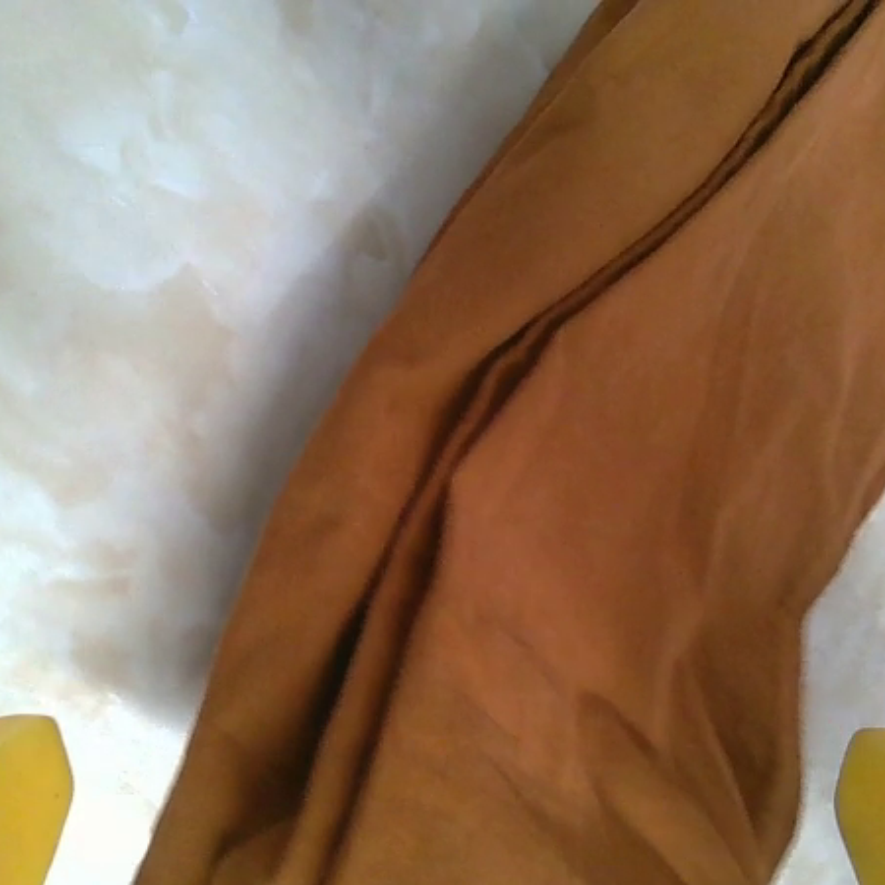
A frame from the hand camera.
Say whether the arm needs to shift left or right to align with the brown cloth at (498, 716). Pretty sure it's right.
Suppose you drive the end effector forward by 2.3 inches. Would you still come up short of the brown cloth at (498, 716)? yes
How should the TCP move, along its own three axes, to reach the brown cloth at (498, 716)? Move 0.5 inches right, 3.1 inches down and 3.6 inches forward.
